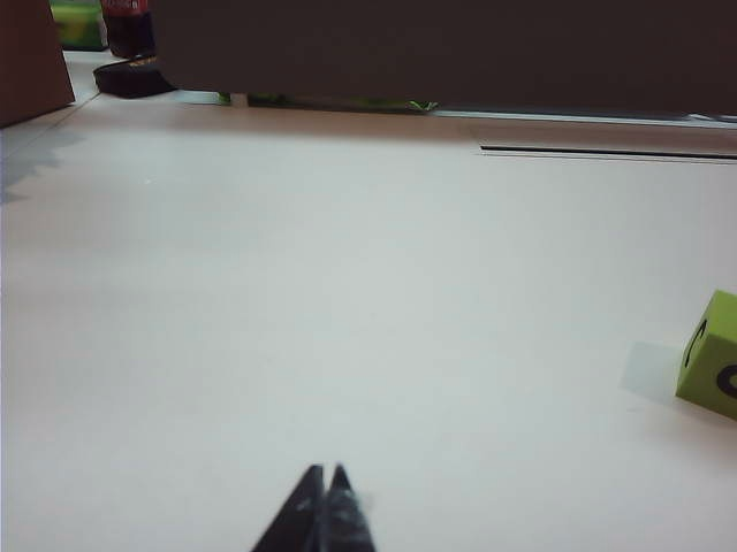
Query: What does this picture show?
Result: A mostly empty white tabletop is seen from a gripper's camera, with a green block at the right edge, dark gripper tips at the bottom and a few items in the background.
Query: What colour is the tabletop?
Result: The tabletop is white.
Query: Along the viewing direction, how far away is point 460,412? Use a full sentence.
Result: Seen from the camera, point 460,412 lies at a depth of 29.0 cm.
Query: Need depth of the green block at 714,354 from the camera. Use a full sentence.
Result: Measured from the camera, the green block at 714,354 is 28.8 cm away.
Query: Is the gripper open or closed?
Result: The gripper looks closed, with its tips together.
Query: Depth check: is point 449,480 in front of point 674,114 from the camera's point of view?
Result: yes
